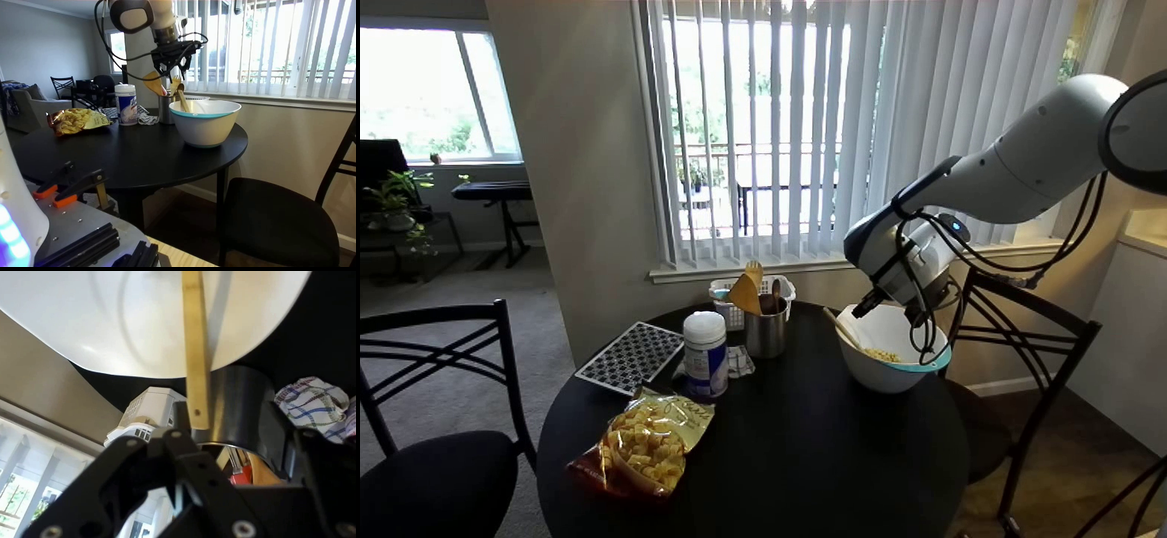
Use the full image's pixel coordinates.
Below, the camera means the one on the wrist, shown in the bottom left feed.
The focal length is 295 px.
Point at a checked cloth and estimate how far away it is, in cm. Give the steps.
Position in the image: (311, 403)
Endpoints: (280, 389), (345, 418)
Span in the image = sqrt((345 - 280)**2 + (418 - 389)**2) = 71 px
True span ~ 11.6 cm
Distance = focal length * true span / span in the image = 295 * 11.6 / 71 = 48.2 cm
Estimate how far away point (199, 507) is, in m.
0.08
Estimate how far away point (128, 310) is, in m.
0.35
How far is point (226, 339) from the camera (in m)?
0.27
